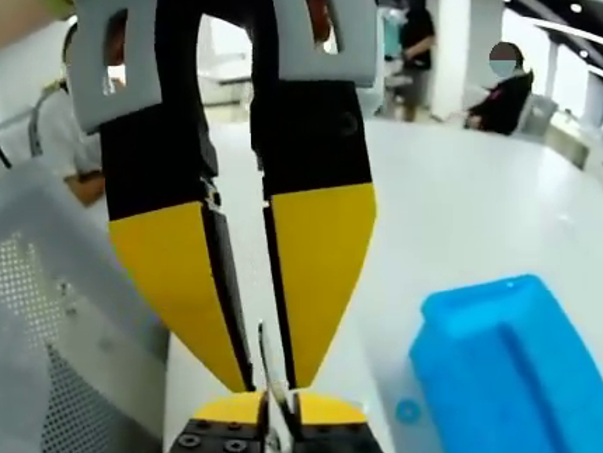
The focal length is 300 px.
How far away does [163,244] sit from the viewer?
0.174ft

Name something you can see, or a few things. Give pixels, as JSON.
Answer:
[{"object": "thin pale metal strip", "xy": [269, 413]}]

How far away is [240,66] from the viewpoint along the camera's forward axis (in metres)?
0.76

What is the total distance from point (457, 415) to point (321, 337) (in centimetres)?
13.3

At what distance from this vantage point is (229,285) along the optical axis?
61mm

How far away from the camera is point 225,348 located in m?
0.06

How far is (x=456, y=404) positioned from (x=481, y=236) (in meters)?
0.25

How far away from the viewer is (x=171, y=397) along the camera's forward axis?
0.504ft

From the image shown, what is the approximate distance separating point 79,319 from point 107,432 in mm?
79

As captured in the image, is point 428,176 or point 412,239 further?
point 428,176

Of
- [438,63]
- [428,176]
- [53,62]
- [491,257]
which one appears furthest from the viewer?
[438,63]

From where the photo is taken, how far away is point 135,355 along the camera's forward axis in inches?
6.69

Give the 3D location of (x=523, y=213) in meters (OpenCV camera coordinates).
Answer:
(0.354, -0.026, 0.375)

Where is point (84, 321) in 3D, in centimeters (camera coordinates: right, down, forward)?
(-13.7, 5.9, 14.5)

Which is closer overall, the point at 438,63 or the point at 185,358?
the point at 185,358

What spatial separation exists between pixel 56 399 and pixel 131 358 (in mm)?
65

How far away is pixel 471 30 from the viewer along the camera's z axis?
2.45m

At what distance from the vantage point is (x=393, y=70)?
188.1 cm
